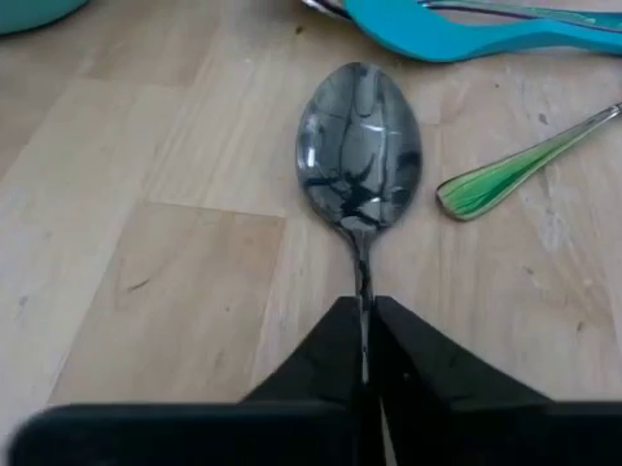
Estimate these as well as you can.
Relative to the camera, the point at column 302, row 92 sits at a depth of 12.7 cm.
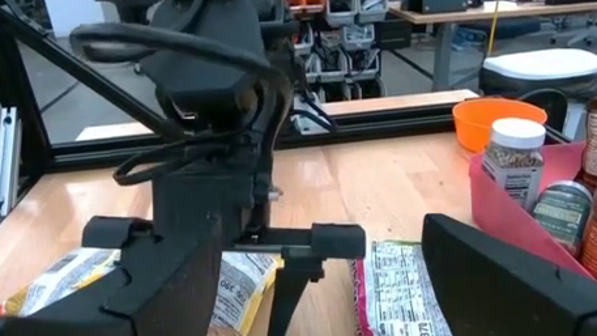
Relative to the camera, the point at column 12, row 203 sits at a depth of 53.6 cm.
